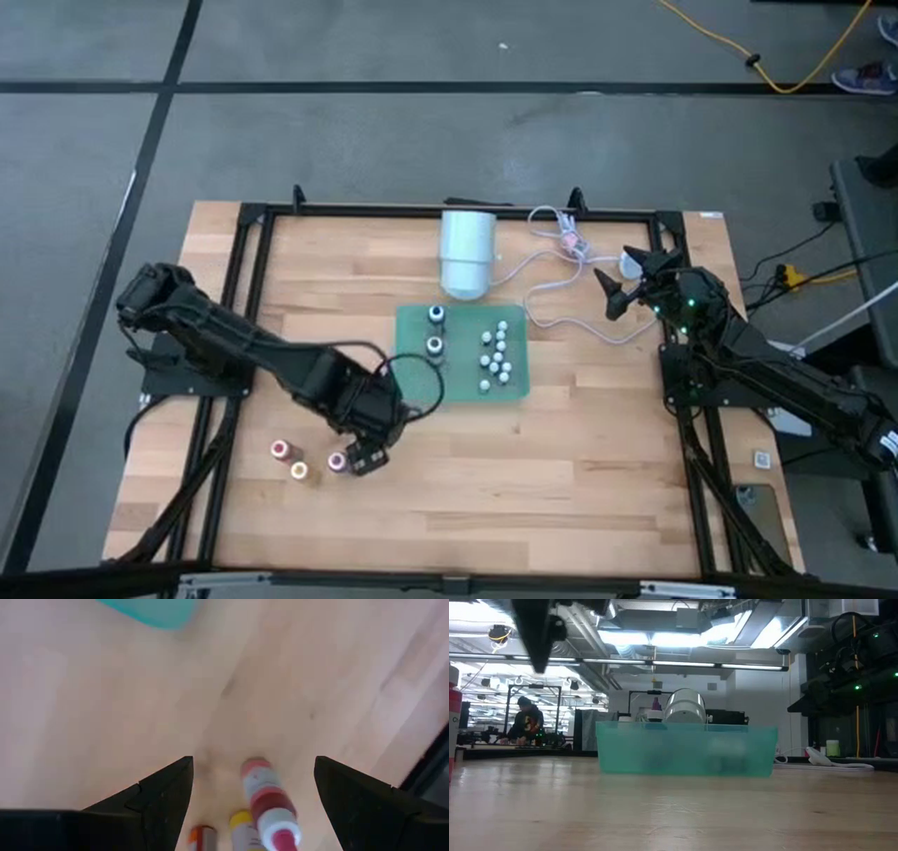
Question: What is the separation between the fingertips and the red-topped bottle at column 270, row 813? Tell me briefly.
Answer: About 7.2 cm from the red-topped bottle at column 270, row 813.

